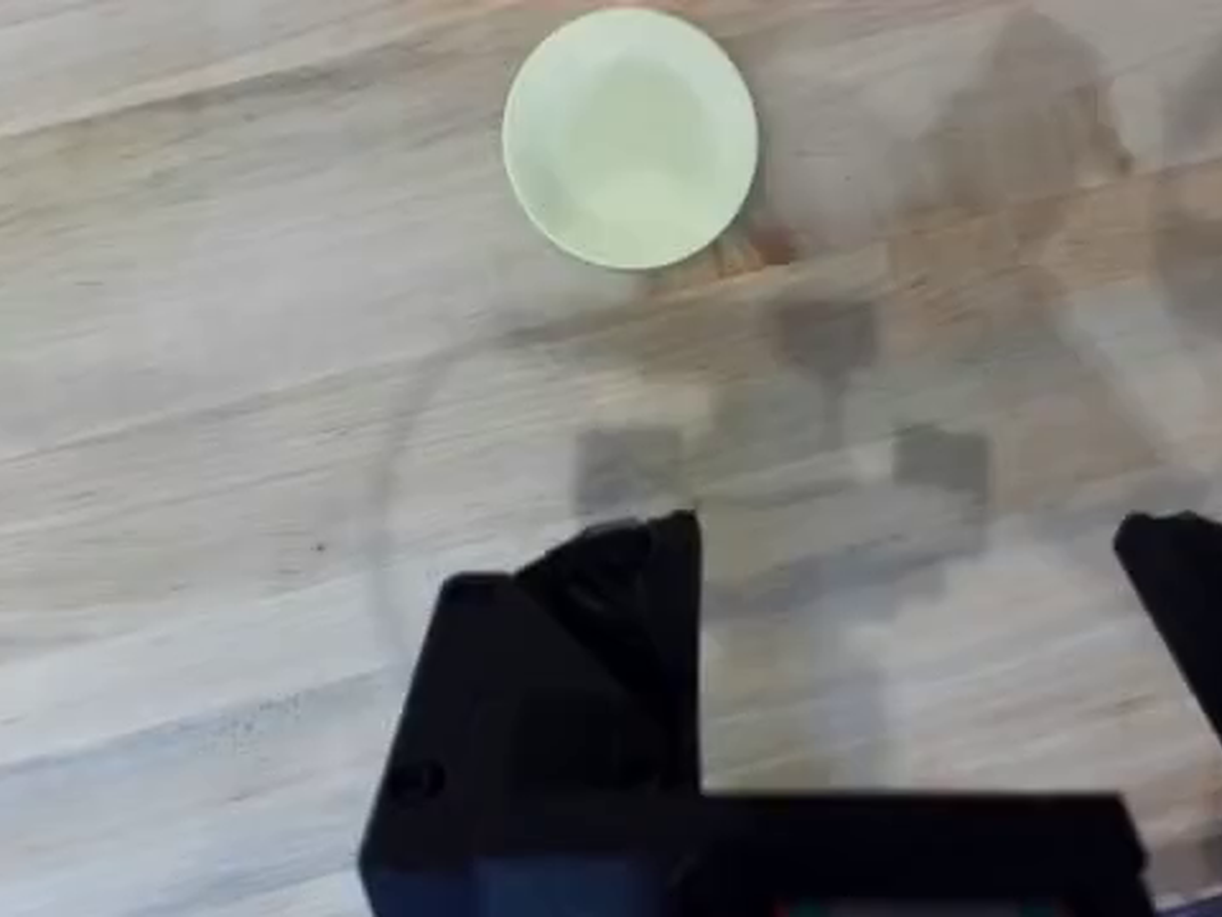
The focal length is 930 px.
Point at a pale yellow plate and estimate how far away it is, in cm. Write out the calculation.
Position in the image: (632, 123)
Endpoints: (502, 138), (757, 138)
Apparent span = 757 − 502 = 255 px
True span ≈ 11.5 cm
Distance = focal length × true span / apparent span = 930 × 11.5 / 255 = 41.9 cm
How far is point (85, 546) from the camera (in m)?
0.430
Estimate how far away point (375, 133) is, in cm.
42.1
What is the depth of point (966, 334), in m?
0.441
